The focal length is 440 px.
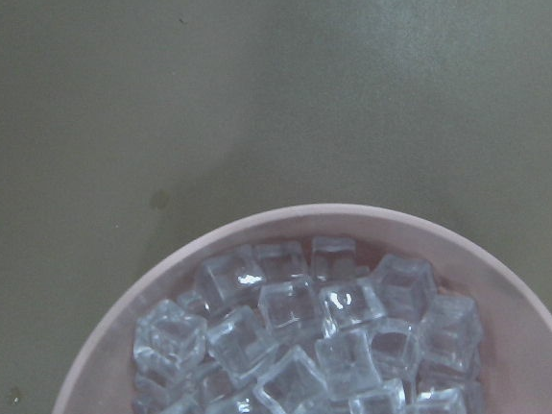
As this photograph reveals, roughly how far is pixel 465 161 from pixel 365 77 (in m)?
0.078

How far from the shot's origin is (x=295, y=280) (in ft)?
0.659

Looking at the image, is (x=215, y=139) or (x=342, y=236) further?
(x=215, y=139)

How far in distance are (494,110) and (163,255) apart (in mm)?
213

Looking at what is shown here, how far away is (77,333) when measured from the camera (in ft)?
0.815

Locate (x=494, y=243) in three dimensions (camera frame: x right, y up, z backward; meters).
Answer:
(0.130, -0.022, -0.263)

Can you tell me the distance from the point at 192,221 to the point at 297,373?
0.105 metres

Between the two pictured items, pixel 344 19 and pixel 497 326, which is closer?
pixel 497 326

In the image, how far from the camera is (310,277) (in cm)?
20.1

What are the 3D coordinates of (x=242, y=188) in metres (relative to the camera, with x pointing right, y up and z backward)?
(-0.019, 0.011, -0.255)

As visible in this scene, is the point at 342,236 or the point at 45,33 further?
the point at 45,33

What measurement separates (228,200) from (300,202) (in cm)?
4.2

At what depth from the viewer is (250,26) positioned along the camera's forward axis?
257mm

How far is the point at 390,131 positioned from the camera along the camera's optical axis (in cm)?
26.0

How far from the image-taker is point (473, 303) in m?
0.191

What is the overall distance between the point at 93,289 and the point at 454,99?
0.236 meters

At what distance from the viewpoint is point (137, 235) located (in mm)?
251

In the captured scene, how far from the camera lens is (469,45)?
264 millimetres

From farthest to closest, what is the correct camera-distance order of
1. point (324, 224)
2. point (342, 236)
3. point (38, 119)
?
point (38, 119) → point (342, 236) → point (324, 224)

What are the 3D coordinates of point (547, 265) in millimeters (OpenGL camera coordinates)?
(163, -35, -265)

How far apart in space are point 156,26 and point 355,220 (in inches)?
6.71

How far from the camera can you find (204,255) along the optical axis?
0.568 ft

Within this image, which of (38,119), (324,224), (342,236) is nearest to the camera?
(324,224)
